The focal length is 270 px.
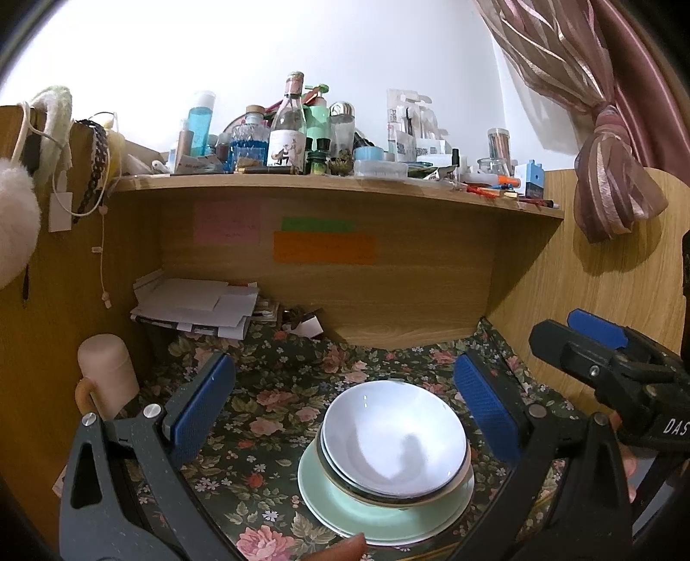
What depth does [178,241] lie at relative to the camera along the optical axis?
0.48 m

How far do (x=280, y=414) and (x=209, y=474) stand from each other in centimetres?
15.7

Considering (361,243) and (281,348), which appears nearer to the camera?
(281,348)

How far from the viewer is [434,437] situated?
0.24 meters

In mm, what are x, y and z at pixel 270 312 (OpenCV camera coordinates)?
(-131, 61, 451)

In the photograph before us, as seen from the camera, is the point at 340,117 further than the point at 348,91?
No

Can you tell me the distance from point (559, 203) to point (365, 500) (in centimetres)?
54.4

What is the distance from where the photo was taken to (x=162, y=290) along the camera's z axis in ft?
1.38

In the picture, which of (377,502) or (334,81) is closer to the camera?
(377,502)

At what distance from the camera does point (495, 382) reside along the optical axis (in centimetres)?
8.0

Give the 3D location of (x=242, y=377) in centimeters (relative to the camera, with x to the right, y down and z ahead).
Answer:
(-18.0, 17.5, 41.9)

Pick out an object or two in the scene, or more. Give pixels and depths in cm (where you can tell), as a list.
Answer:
- pink curtain (613, 181)
- wooden shelf (337, 186): 30.0 cm
- floral tablecloth (268, 414): 35.6 cm
- pink mug (108, 376)

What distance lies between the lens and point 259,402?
0.38m

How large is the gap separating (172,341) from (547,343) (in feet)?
1.64

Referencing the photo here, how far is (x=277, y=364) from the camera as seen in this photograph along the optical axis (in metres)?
0.44

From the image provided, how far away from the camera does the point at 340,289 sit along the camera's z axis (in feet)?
1.84

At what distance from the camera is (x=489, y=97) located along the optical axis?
50.9 cm

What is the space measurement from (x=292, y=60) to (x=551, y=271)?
706 millimetres
